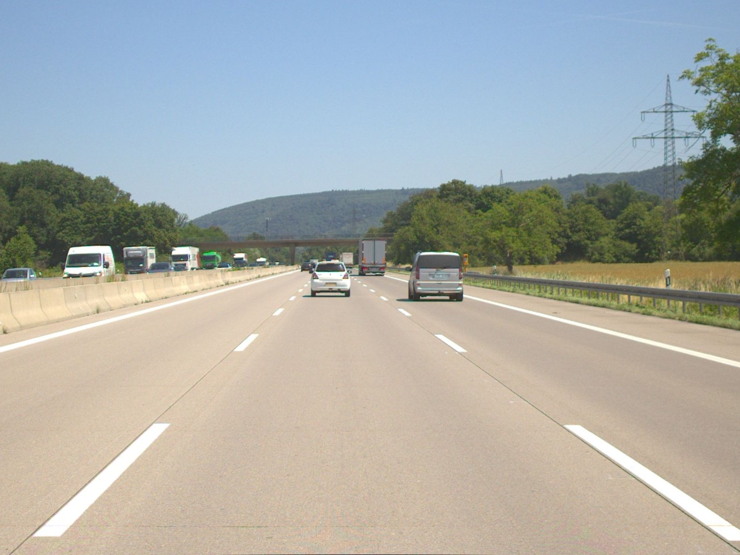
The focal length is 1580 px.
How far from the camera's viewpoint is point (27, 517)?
924cm

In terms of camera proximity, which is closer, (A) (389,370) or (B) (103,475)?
(B) (103,475)

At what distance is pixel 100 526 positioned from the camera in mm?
9037

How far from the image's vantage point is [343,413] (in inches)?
619

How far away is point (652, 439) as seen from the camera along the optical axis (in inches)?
537

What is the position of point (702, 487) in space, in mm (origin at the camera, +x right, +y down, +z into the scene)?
(2248, 1409, 10742)

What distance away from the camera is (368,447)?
42.5ft

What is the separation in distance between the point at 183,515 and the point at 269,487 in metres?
1.23

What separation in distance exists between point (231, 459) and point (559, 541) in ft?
12.9

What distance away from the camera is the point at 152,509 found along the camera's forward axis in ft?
31.5

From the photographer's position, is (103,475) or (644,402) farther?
(644,402)

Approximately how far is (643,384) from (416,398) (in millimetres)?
3522

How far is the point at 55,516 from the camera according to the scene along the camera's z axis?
9.40 metres

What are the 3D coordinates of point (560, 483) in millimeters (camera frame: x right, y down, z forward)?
(1305, 1404, 10891)

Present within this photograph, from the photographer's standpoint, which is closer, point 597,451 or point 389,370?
point 597,451

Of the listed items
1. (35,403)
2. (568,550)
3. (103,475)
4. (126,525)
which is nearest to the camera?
(568,550)

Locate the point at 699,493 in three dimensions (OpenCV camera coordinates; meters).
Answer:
(2.17, 1.41, 10.45)

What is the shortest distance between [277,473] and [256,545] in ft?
9.65

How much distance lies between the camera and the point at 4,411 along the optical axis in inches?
616

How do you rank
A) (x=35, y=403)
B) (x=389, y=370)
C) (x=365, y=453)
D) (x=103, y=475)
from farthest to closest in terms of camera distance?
(x=389, y=370) → (x=35, y=403) → (x=365, y=453) → (x=103, y=475)

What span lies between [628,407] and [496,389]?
2548mm

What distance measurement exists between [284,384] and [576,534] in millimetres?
10677

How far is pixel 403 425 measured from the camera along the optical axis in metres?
14.6
